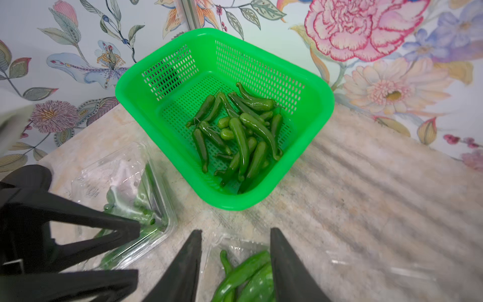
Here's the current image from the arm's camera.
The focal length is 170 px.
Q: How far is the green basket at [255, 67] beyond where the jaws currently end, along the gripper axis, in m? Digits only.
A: 0.328
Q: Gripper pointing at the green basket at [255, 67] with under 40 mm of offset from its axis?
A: no
